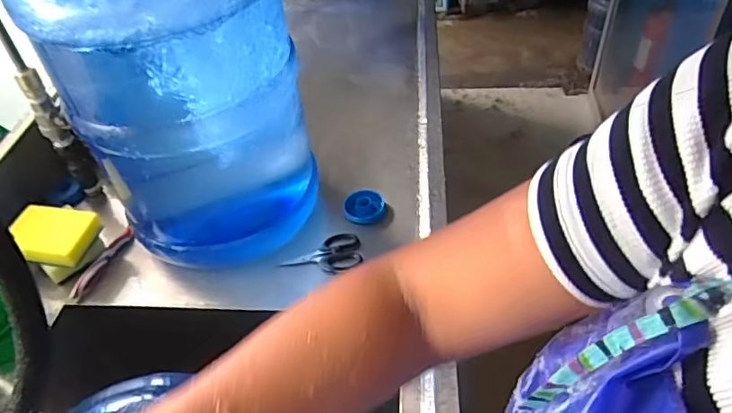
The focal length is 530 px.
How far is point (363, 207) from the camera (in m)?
0.731
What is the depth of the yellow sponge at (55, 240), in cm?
67.1
